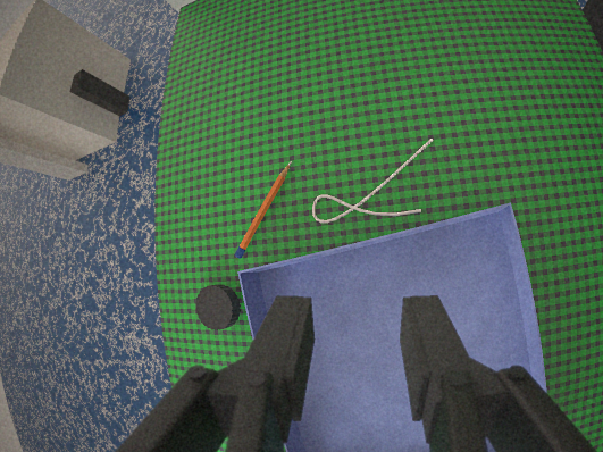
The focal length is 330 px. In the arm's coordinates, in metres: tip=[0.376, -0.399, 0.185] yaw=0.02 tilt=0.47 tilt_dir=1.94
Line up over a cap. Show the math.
Cap: at (217, 307)
Spot straight below the gripper: (395, 278)
Gap right in the image ≈ -0.205 m
Gap up in the image ≈ -0.038 m
Image right, in the arm's axes = (cos(yaw), sin(yaw)) = (cos(0.02), sin(0.02)) = (1.000, 0.020)
Image up, in the arm's axes = (-sin(yaw), cos(yaw)) = (-0.020, 1.000)
Move = gap right * image right + gap up * image up = -0.205 * (1.000, 0.020) + (-0.038) * (-0.020, 1.000) = (-0.204, -0.042) m
Goal = tip + move = (0.376, -0.399) + (-0.204, -0.042) = (0.172, -0.441) m
Length of the move = sqrt((-0.204)^2 + (-0.042)^2) = 0.208 m
Lined up to begin with (within 0.02 m)? 0.208 >= 0.02, so no
